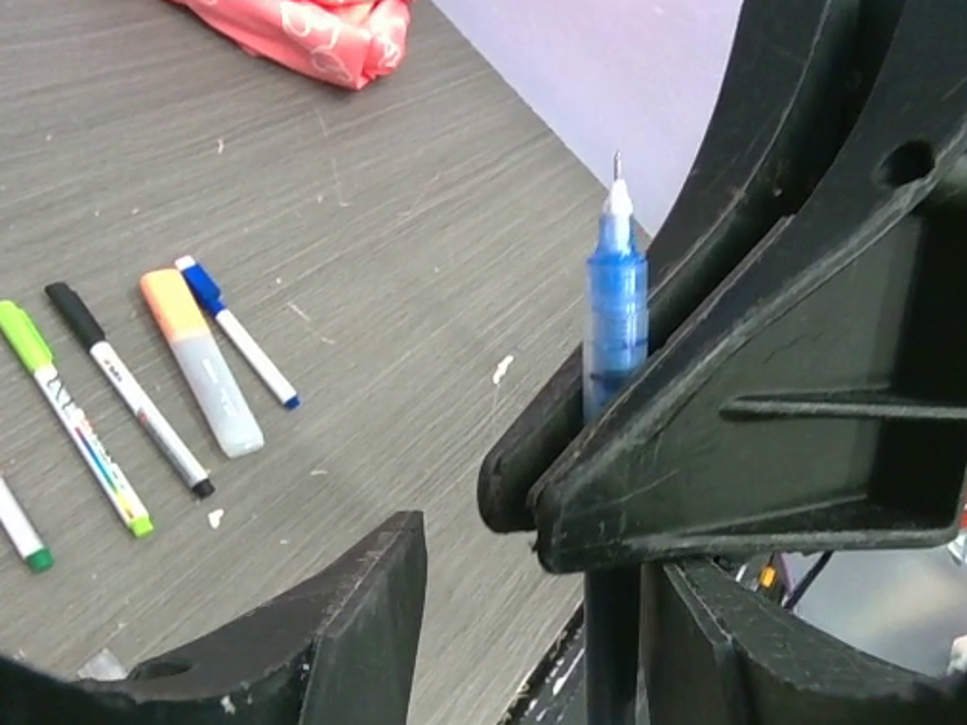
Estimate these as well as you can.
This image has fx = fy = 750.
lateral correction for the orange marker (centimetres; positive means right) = -19.9
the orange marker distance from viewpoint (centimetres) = 41.6
